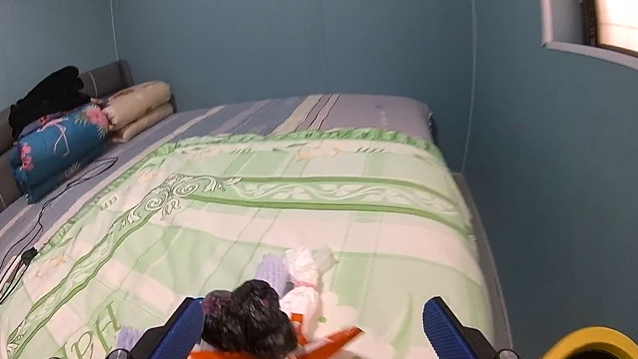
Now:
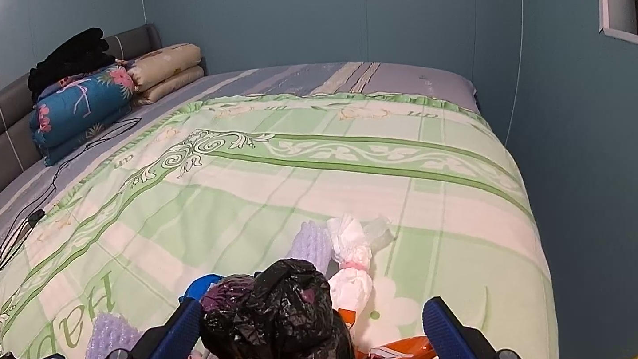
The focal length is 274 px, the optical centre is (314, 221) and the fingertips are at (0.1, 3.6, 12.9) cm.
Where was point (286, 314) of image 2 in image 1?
[253, 314]
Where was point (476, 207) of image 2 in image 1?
[406, 230]
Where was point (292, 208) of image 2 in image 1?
[258, 243]
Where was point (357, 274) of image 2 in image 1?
[306, 290]
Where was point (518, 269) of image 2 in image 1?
[441, 277]
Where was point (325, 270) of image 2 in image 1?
[282, 288]
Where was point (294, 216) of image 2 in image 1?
[260, 249]
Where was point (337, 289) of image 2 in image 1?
[291, 301]
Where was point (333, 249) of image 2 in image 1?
[289, 272]
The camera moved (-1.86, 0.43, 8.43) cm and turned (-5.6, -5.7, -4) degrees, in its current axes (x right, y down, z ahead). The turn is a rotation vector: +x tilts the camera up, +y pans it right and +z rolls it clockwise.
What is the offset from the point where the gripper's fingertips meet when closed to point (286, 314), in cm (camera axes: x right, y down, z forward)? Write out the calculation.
Same point in image 1: (253, 314)
Lens distortion: too large to triangulate
Depth ≈ 10.6 cm
Right of the camera ≈ -1.1 cm
Down from the camera ≈ 3.8 cm
Offset = (right, down, depth) − fingertips = (-1.1, 3.8, 10.6) − (0.1, 3.6, 12.9) = (-1.2, 0.2, -2.3) cm
Between the fingers? yes
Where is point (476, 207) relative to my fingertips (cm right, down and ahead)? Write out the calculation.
Same point in image 1: (406, 230)
Lens distortion: too large to triangulate
Depth ≈ 27.5 cm
Right of the camera ≈ 18.6 cm
Down from the camera ≈ -1.7 cm
Offset = (right, down, depth) − fingertips = (18.6, -1.7, 27.5) − (0.1, 3.6, 12.9) = (18.5, -5.3, 14.6) cm
Between the fingers? no
